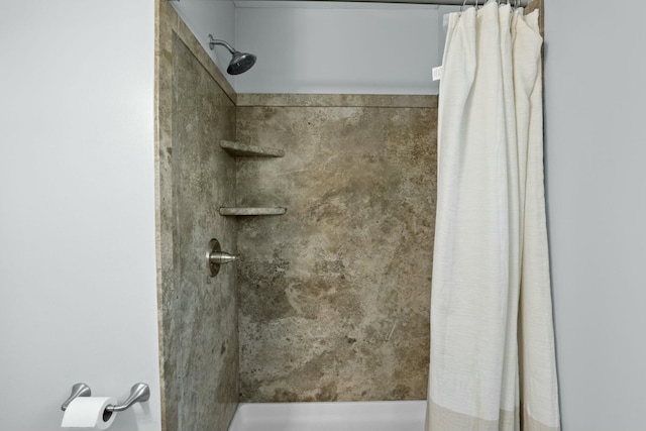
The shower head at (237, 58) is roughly 0.09 meters across.
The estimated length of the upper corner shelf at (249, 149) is 0.27 meters.
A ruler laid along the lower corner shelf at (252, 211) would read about 0.27 meters.
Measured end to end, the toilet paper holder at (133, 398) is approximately 0.24 meters.
